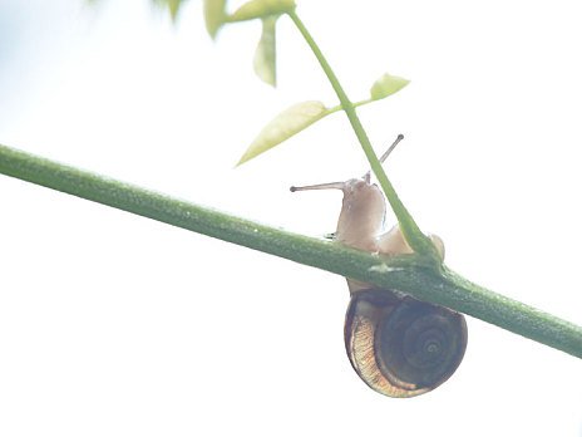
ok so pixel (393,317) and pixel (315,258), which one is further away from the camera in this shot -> pixel (393,317)
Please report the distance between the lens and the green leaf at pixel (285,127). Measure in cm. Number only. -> 17
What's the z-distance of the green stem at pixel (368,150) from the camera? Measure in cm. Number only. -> 17
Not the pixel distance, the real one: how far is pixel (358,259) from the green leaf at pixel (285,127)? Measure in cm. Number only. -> 2
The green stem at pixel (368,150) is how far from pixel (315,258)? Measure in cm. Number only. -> 2
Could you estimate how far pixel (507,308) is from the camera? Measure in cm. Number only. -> 17
